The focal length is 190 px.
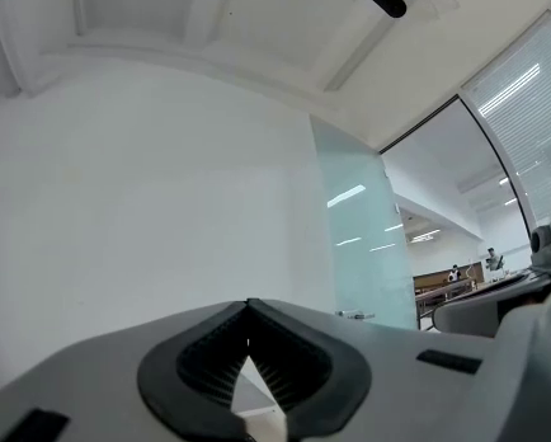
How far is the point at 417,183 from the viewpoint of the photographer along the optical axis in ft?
8.726

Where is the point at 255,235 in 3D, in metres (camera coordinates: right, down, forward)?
(-0.091, 0.069, 0.892)

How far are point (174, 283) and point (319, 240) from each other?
0.763m

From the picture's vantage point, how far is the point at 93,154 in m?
0.601

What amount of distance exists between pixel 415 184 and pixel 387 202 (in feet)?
5.625

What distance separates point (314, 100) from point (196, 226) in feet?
6.780

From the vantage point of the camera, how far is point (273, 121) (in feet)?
4.028

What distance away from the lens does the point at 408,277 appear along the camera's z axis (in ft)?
4.437

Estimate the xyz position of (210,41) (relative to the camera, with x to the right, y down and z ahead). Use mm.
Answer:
(-597, -1830, 1403)

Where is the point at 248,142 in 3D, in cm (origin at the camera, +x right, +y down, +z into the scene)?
(-15.1, -45.5, 105.0)

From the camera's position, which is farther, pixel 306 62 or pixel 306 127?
pixel 306 62

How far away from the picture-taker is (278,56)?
5.692ft

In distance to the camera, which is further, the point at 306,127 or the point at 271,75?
the point at 271,75

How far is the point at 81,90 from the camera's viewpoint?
0.611 m

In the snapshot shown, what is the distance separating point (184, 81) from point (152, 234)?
1025 millimetres

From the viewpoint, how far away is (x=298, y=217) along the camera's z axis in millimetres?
1053

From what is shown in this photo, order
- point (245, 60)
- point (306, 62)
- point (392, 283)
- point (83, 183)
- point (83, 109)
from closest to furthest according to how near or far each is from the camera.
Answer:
point (83, 183), point (83, 109), point (392, 283), point (245, 60), point (306, 62)

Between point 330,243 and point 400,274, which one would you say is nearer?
point 330,243

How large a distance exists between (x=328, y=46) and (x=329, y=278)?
2327 millimetres

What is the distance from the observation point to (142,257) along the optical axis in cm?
62.1

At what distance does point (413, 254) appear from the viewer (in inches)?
288.90

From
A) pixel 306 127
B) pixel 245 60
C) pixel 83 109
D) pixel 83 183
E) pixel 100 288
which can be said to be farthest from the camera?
pixel 245 60

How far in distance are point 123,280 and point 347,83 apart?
115.62 inches
